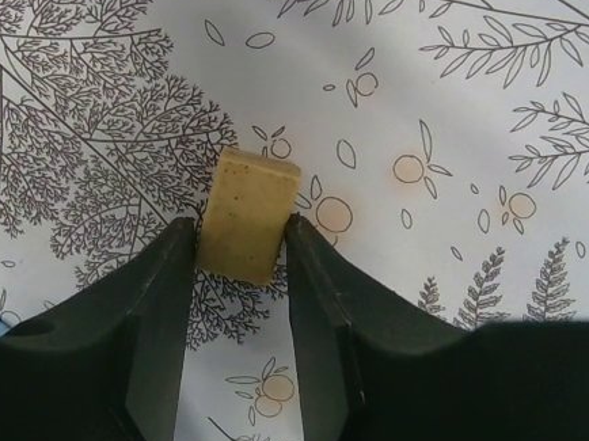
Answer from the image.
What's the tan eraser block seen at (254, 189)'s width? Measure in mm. About 21 mm
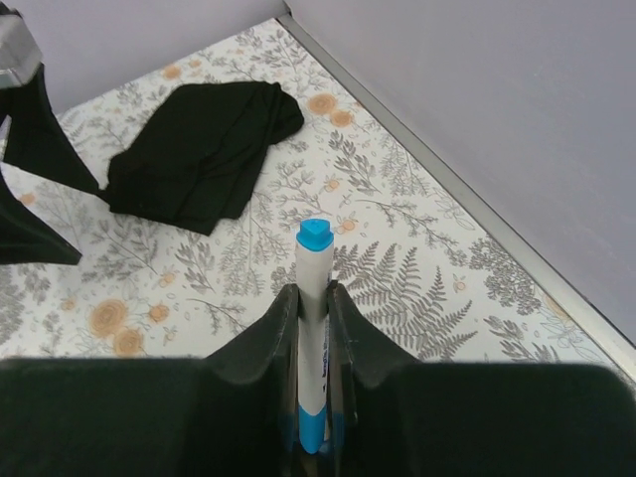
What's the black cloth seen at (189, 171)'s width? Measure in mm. About 227 mm
